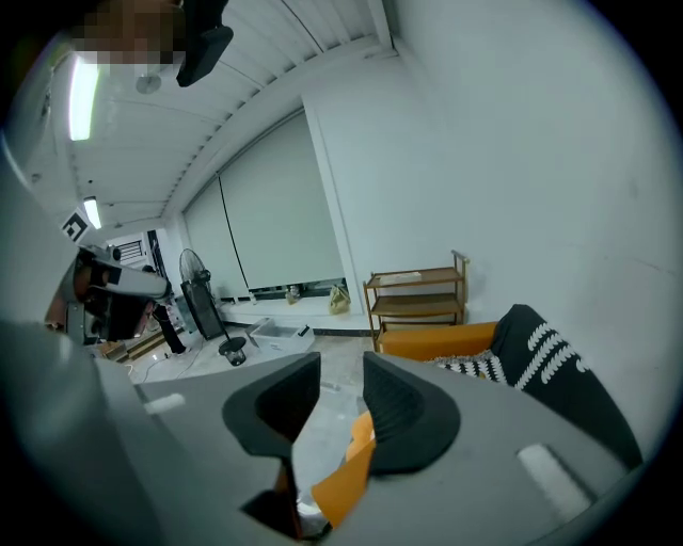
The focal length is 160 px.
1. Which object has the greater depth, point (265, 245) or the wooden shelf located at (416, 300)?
point (265, 245)
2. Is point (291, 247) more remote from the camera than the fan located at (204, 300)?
no
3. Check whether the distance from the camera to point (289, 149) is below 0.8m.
no
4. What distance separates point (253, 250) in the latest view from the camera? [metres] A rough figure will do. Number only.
2.1
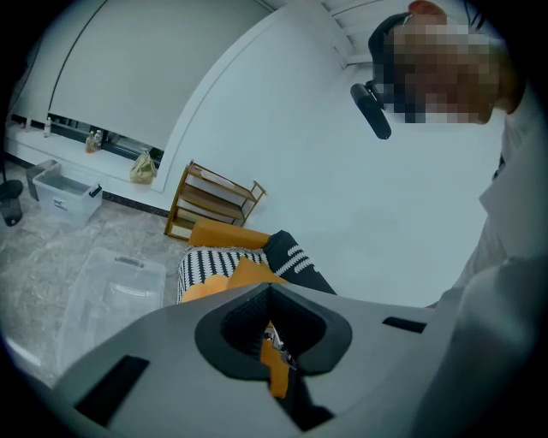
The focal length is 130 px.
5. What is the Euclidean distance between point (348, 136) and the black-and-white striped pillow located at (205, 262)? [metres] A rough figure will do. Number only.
1.4
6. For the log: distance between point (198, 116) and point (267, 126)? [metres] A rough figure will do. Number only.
0.6
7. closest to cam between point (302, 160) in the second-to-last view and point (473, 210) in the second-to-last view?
point (473, 210) in the second-to-last view
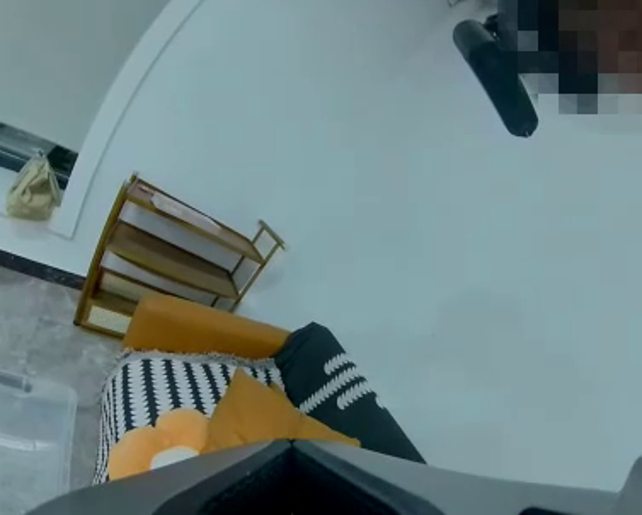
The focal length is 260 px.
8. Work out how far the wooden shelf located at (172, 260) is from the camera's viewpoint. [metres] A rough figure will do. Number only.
1.1
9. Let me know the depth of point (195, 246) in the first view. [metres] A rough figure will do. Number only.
2.7
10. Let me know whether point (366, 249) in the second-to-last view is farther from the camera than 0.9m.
no
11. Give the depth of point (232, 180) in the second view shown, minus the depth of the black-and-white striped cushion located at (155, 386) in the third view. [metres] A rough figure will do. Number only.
0.7
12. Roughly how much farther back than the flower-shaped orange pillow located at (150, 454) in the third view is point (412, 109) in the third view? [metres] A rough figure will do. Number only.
0.9
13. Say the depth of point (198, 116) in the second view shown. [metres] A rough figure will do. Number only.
0.8
